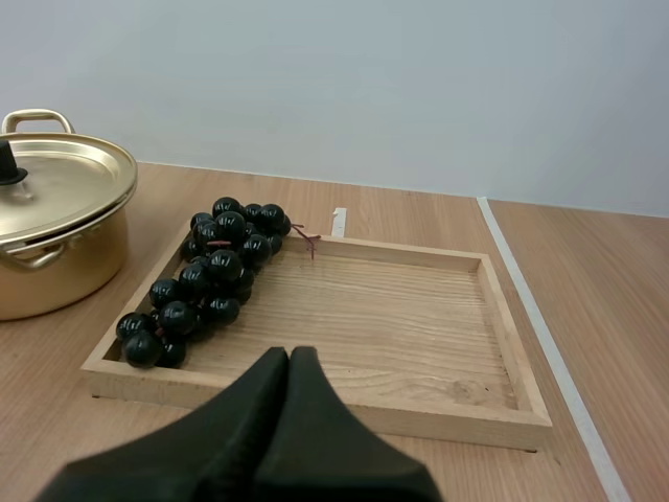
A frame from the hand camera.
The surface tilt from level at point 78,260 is 75°.
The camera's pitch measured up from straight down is 54°.
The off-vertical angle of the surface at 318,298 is 89°.
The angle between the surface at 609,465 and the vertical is 90°.
